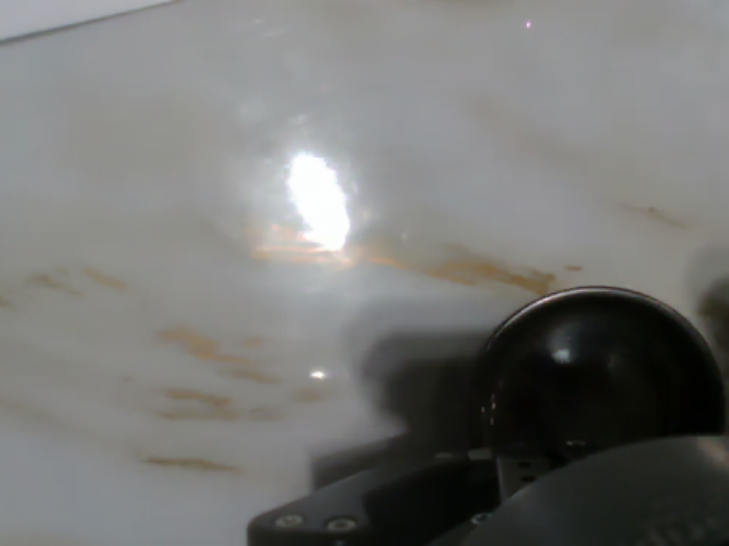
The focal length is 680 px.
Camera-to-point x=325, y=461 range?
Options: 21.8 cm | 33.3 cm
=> 21.8 cm
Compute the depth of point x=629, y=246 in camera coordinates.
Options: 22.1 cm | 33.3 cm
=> 22.1 cm
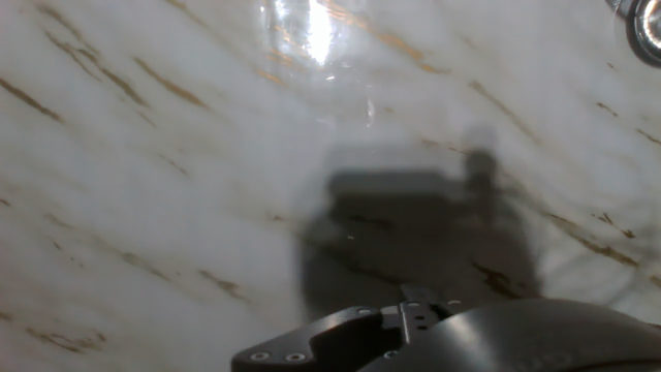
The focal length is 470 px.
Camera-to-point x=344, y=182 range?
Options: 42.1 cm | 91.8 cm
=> 42.1 cm
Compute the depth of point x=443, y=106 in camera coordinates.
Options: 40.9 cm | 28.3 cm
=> 40.9 cm
